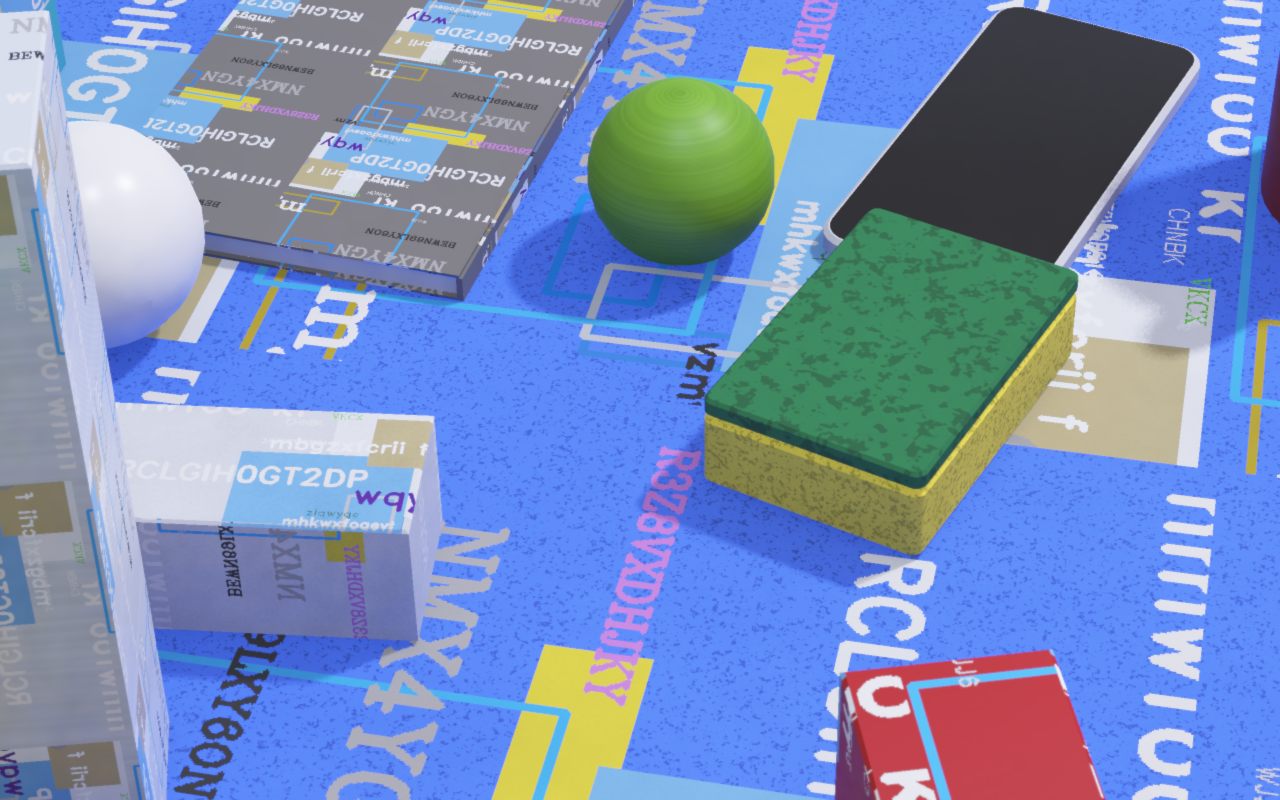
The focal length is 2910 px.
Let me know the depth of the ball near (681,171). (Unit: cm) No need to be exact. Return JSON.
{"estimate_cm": 85}
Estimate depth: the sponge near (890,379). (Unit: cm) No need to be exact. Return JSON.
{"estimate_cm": 80}
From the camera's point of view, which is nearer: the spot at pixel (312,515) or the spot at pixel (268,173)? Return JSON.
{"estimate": "spot at pixel (312,515)"}
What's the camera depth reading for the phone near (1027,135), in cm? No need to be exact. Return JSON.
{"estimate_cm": 93}
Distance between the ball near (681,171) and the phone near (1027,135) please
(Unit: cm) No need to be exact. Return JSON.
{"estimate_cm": 14}
